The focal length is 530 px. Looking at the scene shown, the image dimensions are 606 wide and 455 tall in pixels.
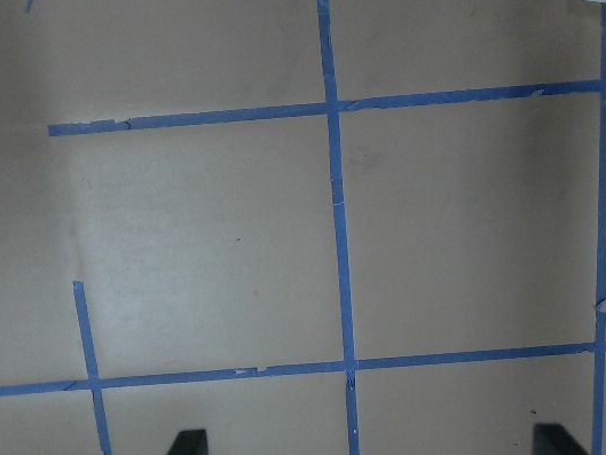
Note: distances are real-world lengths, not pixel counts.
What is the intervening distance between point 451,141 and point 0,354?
468 millimetres

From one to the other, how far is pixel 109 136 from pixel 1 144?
97 millimetres

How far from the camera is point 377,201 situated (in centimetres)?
47.9

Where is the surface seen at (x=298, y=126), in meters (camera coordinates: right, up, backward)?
(-0.004, 0.088, -0.472)

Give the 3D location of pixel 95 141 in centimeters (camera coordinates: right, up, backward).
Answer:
(-18.3, 7.6, -48.2)

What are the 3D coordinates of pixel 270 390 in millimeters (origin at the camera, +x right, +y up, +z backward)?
(-31, -158, -513)

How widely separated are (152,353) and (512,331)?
343 mm

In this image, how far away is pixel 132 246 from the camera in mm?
496

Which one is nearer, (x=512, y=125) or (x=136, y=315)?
(x=512, y=125)

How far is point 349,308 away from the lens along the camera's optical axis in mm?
497

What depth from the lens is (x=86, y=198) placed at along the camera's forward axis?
1.610 feet

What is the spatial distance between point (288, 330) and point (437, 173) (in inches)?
7.88

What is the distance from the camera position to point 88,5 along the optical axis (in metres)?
0.464

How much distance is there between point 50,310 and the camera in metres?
0.509

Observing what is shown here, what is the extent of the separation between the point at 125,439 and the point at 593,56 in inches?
22.05

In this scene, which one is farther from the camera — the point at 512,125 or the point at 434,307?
the point at 434,307

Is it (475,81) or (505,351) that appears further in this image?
(505,351)

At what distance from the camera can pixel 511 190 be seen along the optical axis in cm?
47.2

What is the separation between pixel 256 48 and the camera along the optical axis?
18.25 inches

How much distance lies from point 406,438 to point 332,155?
285mm

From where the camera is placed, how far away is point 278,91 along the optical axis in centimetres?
46.8
